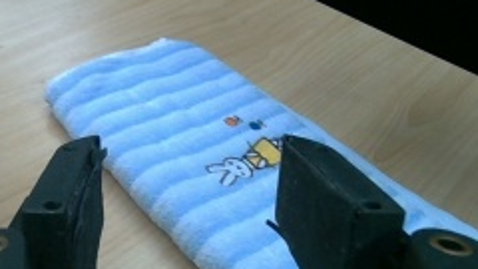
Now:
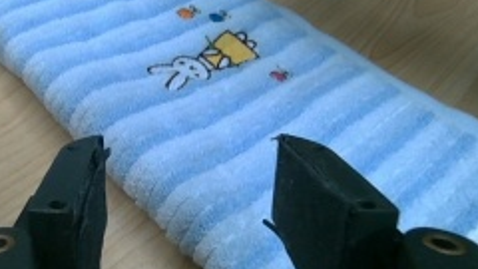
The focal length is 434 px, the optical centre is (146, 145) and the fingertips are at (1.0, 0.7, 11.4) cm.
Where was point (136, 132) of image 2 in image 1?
[204, 219]
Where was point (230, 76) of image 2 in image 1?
[267, 175]
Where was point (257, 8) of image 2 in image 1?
[286, 119]
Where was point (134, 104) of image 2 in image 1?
[200, 197]
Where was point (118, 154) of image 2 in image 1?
[191, 235]
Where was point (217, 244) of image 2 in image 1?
out of view
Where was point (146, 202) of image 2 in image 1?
out of view
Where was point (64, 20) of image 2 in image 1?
[141, 126]
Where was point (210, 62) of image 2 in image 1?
[251, 163]
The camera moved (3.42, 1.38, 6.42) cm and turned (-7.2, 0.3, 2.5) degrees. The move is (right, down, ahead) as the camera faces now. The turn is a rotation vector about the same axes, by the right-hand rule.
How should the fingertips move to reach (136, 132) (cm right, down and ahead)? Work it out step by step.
Same point in image 1: (204, 219)
Lens distortion: small
Without the rotation = (204, 219) rotated by (7.2, -0.3, -2.5) degrees = (203, 161)
Shift in x = 203 − 136 = 67 px
Pixels from centre = 203 − 146 = 57 px
Depth = (focal length × move right − pixels from centre × move ahead) ÷ shift = (434 × 3.42 − 57 × 6.42) ÷ 67 = (1484.28 − 365.94) ÷ 67 = 1118.34 ÷ 67 = 16.7 cm
Right of the camera = (x − centre x) × depth ÷ focal length = (136 − 146) × 16.7 ÷ 434 = -0.4 cm
Down from the camera = (y − centre y) × depth ÷ focal length = (132 − 145) × 16.7 ÷ 434 = -0.5 cm
From the fingertips = (right, down, depth) − fingertips = (-0.4, -0.5, 16.7) − (1.0, 0.7, 11.4) = (-1.4, -1.2, 5.3) cm
Is that point where the fingertips would close? no
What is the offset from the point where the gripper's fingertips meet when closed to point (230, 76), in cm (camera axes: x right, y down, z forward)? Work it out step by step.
Same point in image 1: (267, 175)
Lens distortion: small
Without the rotation = (267, 175) rotated by (7.2, -0.3, -2.5) degrees = (265, 115)
Shift in y = 115 − 76 = 39 px
Pixels from centre = 115 − 145 = -30 px
Depth = (focal length × move down − pixels from centre × move ahead) ÷ shift = (434 × 1.38 − (-30) × 6.42) ÷ 39 = (598.92 − (-192.6)) ÷ 39 = 791.52 ÷ 39 = 20.3 cm
Right of the camera = (x − centre x) × depth ÷ focal length = (230 − 146) × 20.3 ÷ 434 = 3.9 cm
Down from the camera = (y − centre y) × depth ÷ focal length = (76 − 145) × 20.3 ÷ 434 = -3.2 cm
From the fingertips = (right, down, depth) − fingertips = (3.9, -3.2, 20.3) − (1.0, 0.7, 11.4) = (2.9, -3.9, 8.9) cm
Is that point where the fingertips would close? no
